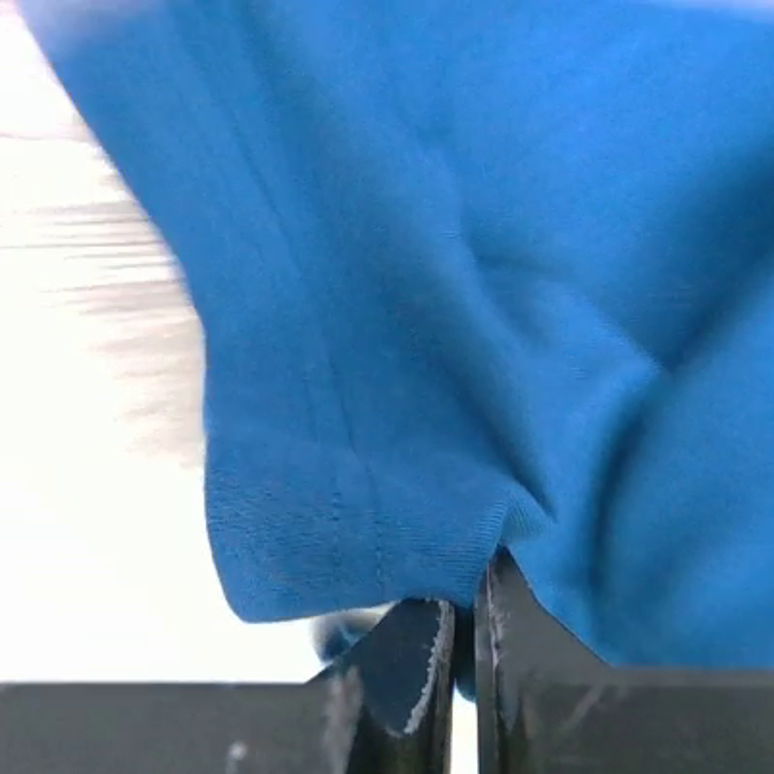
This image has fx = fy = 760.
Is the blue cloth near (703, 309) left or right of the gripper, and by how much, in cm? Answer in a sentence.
The left-right offset of the blue cloth with respect to the end effector is 5 cm to the right.
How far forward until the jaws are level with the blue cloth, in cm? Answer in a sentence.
To be level with the blue cloth, the gripper must still advance 6 cm.
